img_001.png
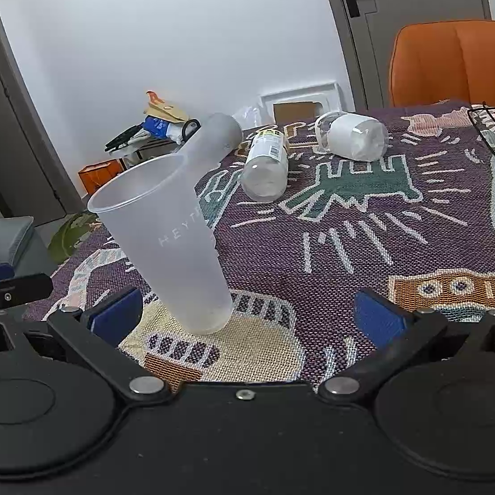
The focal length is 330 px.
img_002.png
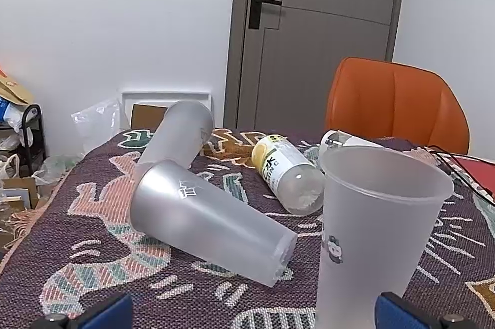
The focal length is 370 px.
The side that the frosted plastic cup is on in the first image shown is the left.
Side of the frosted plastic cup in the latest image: right.
